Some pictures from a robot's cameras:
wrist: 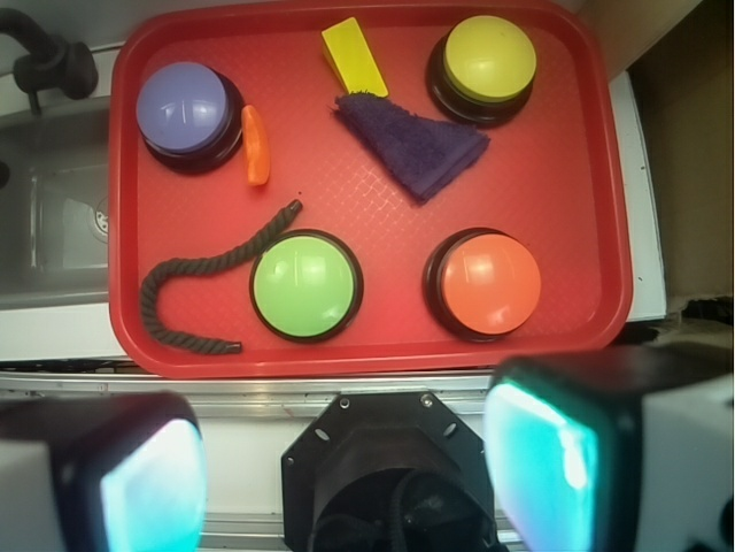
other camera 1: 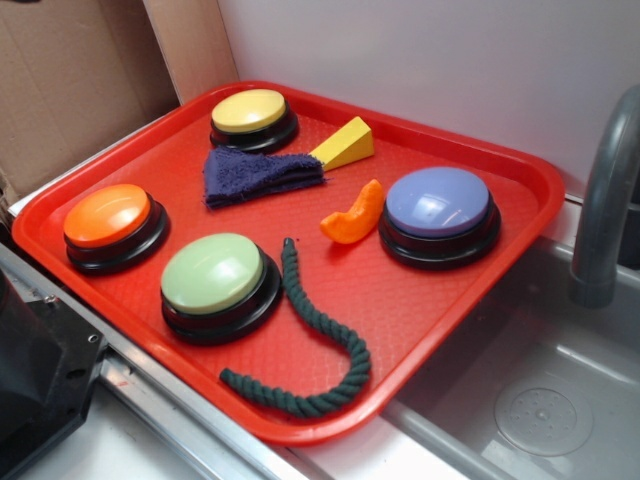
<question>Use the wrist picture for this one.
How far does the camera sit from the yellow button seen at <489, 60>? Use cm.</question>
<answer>roughly 27.6 centimetres</answer>
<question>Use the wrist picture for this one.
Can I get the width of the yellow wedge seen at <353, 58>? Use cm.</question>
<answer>roughly 3.4 centimetres</answer>
